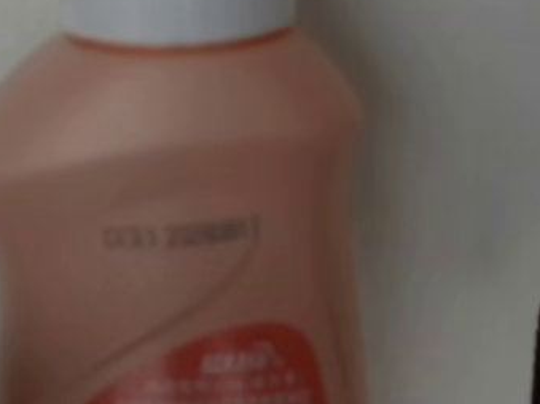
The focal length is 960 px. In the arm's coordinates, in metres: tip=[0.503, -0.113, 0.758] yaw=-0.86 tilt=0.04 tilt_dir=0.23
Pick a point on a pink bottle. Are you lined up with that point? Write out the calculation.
Pink bottle: at (172, 248)
Where the gripper would land: (223, 356)
Gap right in the picture ≈ -0.006 m
Gap up in the picture ≈ 0.016 m
Picture right, in the arm's axes = (cos(yaw), sin(yaw)) = (cos(-0.86), sin(-0.86)) = (0.652, -0.758)
Picture up, in the arm's axes = (-sin(yaw), cos(yaw)) = (0.758, 0.652)
Move = gap right × picture right + gap up × picture up = -0.006 × (0.652, -0.758) + 0.016 × (0.758, 0.652) = (0.008, 0.015) m
New position = tip + move = (0.503, -0.113) + (0.008, 0.015) = (0.511, -0.098) m
Length of the move = √(0.008² + 0.015²) = 0.017 m
Lined up (within 0.02 m)? 0.017 < 0.02, so yes
